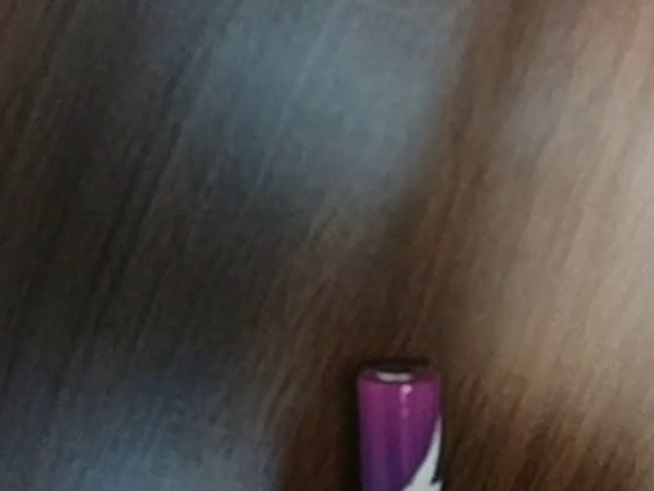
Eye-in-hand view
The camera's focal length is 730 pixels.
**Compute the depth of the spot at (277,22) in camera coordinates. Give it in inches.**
4 in

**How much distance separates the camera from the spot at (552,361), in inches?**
4 in

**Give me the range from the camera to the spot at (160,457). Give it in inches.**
4 in

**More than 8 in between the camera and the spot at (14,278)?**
Nope

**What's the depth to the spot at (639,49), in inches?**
3 in

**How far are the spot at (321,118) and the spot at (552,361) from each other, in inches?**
2 in

